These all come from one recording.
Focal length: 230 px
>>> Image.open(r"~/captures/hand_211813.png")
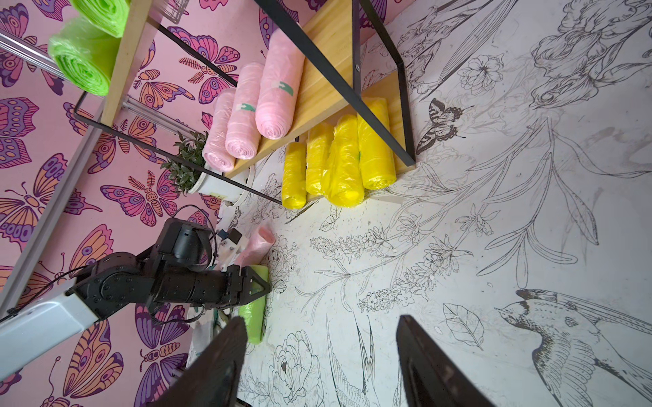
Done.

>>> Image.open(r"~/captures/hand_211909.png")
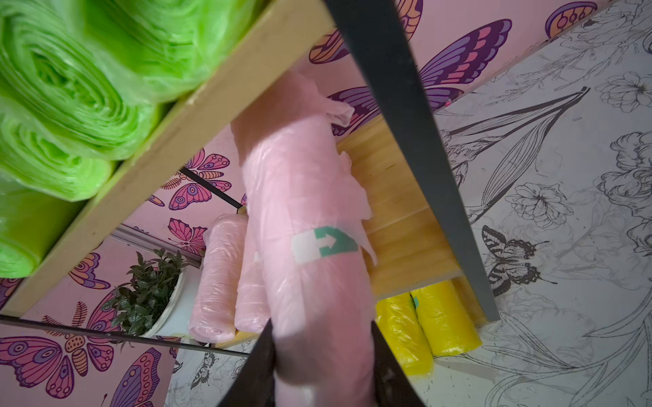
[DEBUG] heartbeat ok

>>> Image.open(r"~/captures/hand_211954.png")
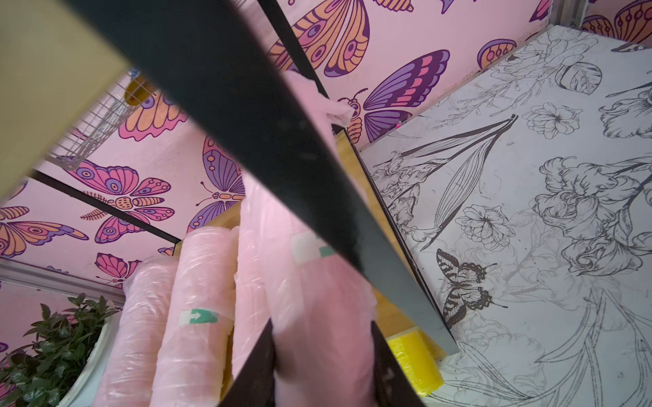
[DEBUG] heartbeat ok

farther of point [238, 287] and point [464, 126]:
point [464, 126]
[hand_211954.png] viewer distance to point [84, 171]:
42.8 centimetres
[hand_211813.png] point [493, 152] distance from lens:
28.7 centimetres
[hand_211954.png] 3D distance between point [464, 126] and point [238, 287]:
42.3 centimetres
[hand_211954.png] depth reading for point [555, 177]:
28.9 centimetres
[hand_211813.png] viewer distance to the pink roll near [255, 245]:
52.1 centimetres
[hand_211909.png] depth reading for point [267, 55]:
5.8 centimetres
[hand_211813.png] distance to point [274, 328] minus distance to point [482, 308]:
21.0 centimetres
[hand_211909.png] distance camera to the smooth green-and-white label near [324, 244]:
7.7 centimetres
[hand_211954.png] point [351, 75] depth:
42.0 centimetres
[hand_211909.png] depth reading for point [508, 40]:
41.6 centimetres
